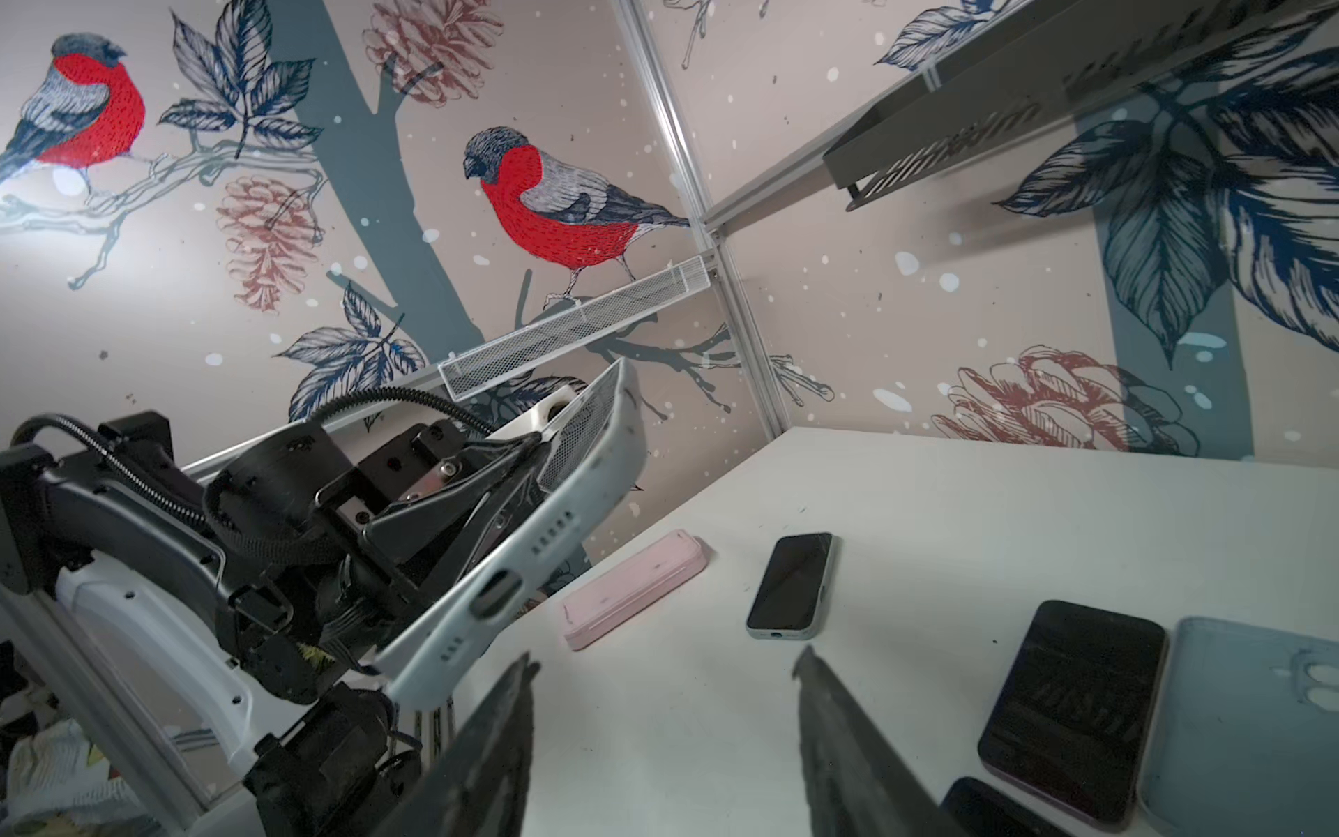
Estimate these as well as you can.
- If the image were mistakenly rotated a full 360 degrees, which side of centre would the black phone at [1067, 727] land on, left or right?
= right
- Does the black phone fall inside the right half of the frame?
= yes
